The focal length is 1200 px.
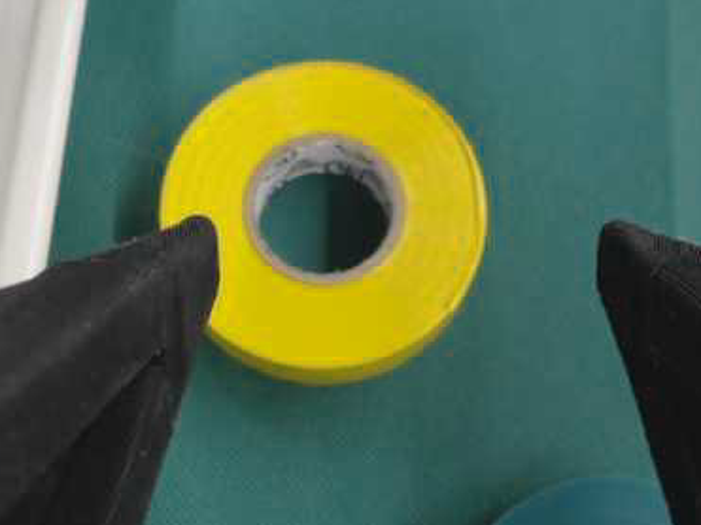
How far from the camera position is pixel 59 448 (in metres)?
0.111

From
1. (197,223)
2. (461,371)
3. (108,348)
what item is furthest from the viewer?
(461,371)

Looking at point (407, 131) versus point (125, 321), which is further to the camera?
point (407, 131)

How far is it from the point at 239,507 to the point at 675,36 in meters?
0.163

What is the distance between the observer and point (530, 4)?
1.022ft

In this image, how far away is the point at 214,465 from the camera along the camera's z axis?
27.1cm

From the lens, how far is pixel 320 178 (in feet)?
0.962

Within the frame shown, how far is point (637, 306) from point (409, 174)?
125 mm

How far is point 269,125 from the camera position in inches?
10.87

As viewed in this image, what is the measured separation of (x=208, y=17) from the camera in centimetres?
30.5

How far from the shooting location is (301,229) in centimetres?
28.9

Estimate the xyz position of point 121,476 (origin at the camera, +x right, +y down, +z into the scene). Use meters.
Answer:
(-0.025, 0.024, 0.135)

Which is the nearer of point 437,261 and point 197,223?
point 197,223

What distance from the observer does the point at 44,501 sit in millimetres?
132

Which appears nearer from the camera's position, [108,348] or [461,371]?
[108,348]

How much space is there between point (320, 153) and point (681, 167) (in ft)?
0.301

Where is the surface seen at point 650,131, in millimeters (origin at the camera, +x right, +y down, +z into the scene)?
(76, -33, 302)

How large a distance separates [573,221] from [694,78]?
53mm

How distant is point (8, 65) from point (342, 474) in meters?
0.128

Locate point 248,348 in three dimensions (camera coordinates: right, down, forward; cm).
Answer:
(-2.2, 1.9, 26.2)

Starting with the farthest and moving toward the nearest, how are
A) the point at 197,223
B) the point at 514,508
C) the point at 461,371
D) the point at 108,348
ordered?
the point at 461,371 > the point at 514,508 > the point at 197,223 > the point at 108,348

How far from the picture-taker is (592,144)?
30.0cm

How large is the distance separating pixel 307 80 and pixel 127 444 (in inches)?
6.14
